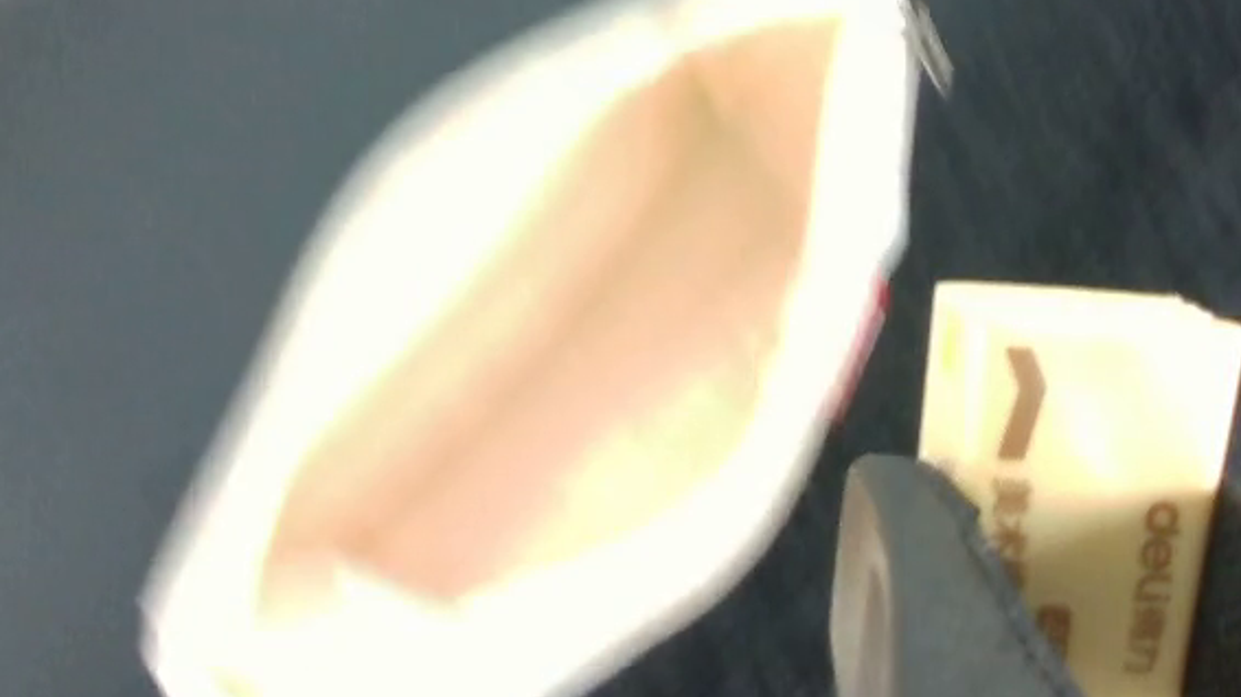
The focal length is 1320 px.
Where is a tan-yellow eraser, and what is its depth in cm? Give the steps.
Position in the image: (1077, 406)
Edge pixels: (955, 480), (1212, 507)
Apparent size = √((1212 − 955)² + (507 − 480)²) = 258 px
Physical size ≈ 2.0 cm
Distance from the camera = focal length × physical size / apparent size = 1320 × 2.0 / 258 = 10.2 cm
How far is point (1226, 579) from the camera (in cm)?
10.0
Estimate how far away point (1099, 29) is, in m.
0.40
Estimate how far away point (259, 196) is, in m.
0.37
